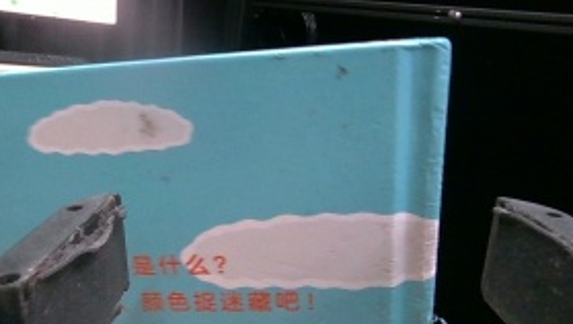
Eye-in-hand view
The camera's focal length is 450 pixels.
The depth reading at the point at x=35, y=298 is 63 millimeters.
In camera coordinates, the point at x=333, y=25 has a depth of 1440 millimeters.
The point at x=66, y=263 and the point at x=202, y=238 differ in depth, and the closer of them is the point at x=66, y=263.
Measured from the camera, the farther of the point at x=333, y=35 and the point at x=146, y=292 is the point at x=333, y=35.
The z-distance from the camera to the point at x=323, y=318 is 132 millimeters.
